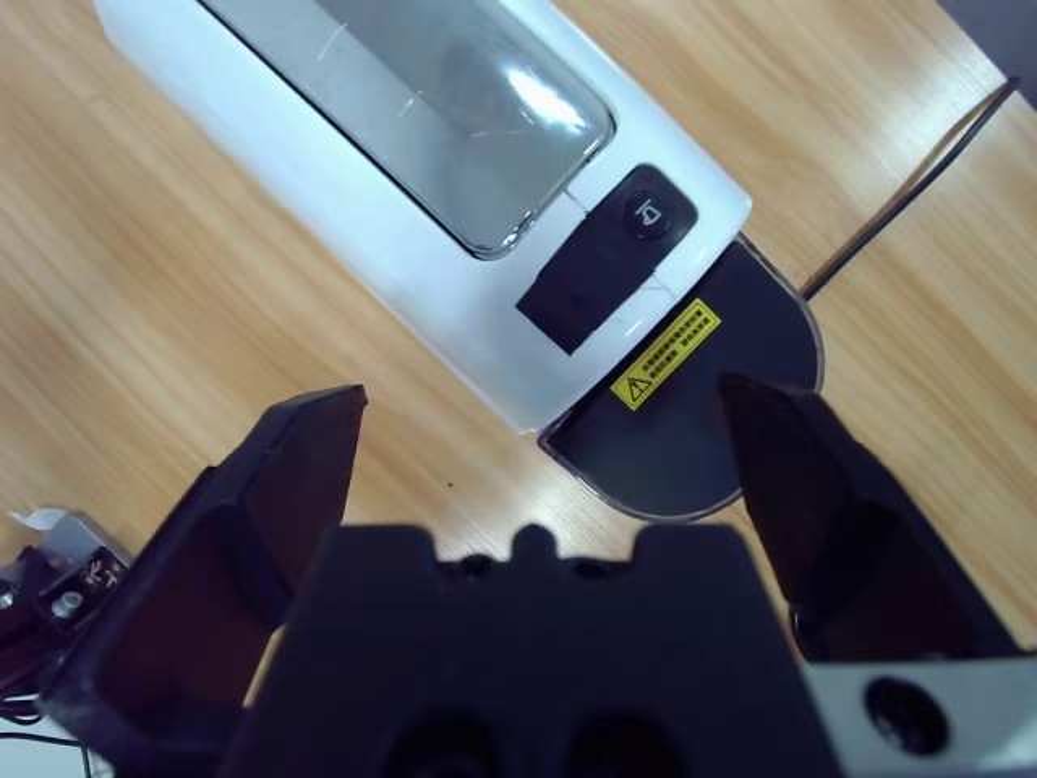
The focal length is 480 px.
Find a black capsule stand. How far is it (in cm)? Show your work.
Position in the image: (657, 461)
Edge pixels: (605, 500), (803, 302)
Apparent size = √((803 - 605)² + (500 - 302)²) = 280 px
True size ≈ 10.1 cm
Depth = focal length × true size / apparent size = 480 × 10.1 / 280 = 17.3 cm
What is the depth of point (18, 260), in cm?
32.9
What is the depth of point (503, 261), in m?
0.12
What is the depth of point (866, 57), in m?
0.33
